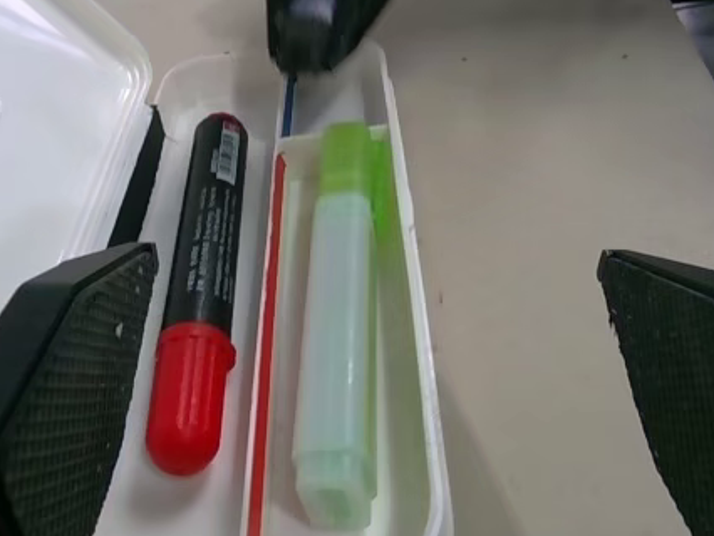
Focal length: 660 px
### Looking at this photo, what's the depth of the red marker located at [196, 297], in mm? Answer in JSON.
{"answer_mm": 183}

### The point at [703, 511] and the red marker located at [196, 297]: distance, in mm? Answer in JSON.
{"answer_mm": 135}

### what is distance of the point at [414, 258] to the camera
In mm, please. Answer in JSON.
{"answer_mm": 184}

### For the log: distance between the point at [406, 111] and the point at [31, 309], in mm? Answer in JSON.
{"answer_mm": 196}

### Of the point at [401, 464] and the point at [201, 143], which has the smaller depth? Answer in JSON.
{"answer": "point at [401, 464]"}

